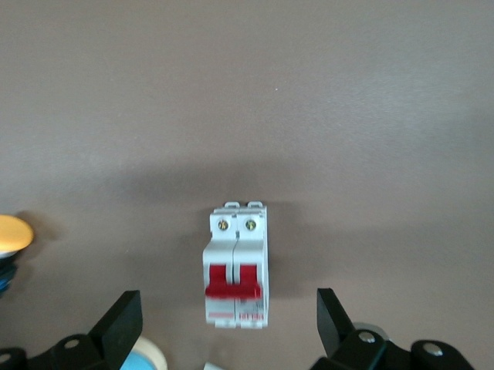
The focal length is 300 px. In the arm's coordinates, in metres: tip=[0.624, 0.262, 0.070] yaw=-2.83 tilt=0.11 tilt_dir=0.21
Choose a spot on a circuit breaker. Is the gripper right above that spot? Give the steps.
Circuit breaker: at (237, 274)
Going straight down, the gripper lands at: (231, 288)
Error right in the picture ≈ 0.003 m
Error up in the picture ≈ 0.007 m
Picture right, in the arm's axes = (cos(yaw), sin(yaw)) = (cos(-2.83), sin(-2.83)) = (-0.952, -0.307)
Picture up, in the arm's axes = (-sin(yaw), cos(yaw)) = (0.307, -0.952)
Move = error right × picture right + error up × picture up = 0.003 × (-0.952, -0.307) + 0.007 × (0.307, -0.952) = (-0.001, -0.008) m
New position = tip + move = (0.624, 0.262) + (-0.001, -0.008) = (0.623, 0.254) m
Length of the move = √((-0.001)² + (-0.008)²) = 0.008 m
Lined up (within 0.02 m)? 0.008 < 0.02, so yes
